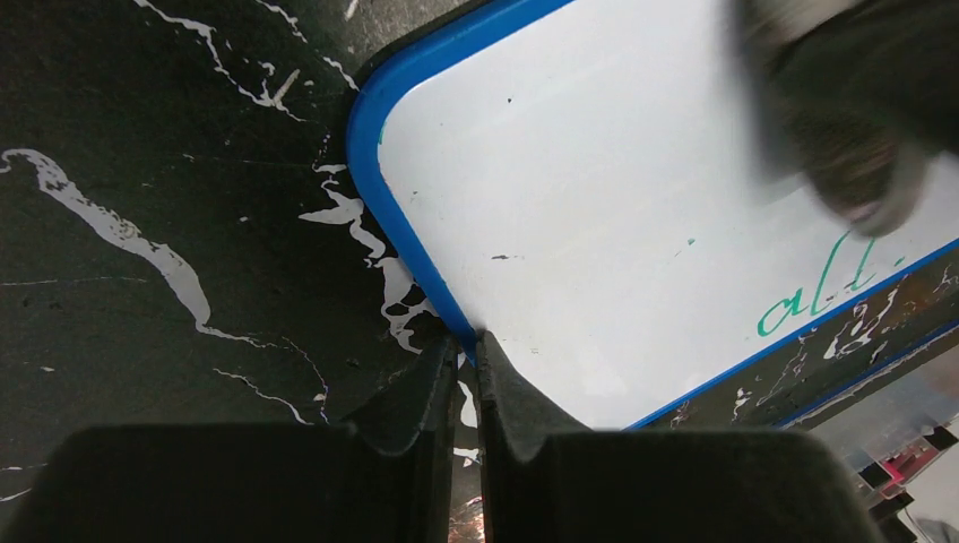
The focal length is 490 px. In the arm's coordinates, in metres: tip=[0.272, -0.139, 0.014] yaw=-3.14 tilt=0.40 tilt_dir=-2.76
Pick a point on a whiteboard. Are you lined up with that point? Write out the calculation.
Whiteboard: at (597, 229)
Spot straight below the gripper: (462, 334)
Gap right in the image ≈ 0.040 m
Gap up in the image ≈ 0.031 m
Image right, in the arm's axes = (cos(yaw), sin(yaw)) = (cos(-3.14), sin(-3.14)) = (-1.000, -0.002)
Image up, in the arm's axes = (-sin(yaw), cos(yaw)) = (0.002, -1.000)
Move = gap right × image right + gap up × image up = 0.040 × (-1.000, -0.002) + 0.031 × (0.002, -1.000) = (-0.040, -0.031) m
Target = tip + move = (0.272, -0.139) + (-0.040, -0.031) = (0.232, -0.170) m
Length of the move = √((-0.040)² + (-0.031)²) = 0.051 m
Lined up (within 0.02 m)? 0.051 ≥ 0.02, so no
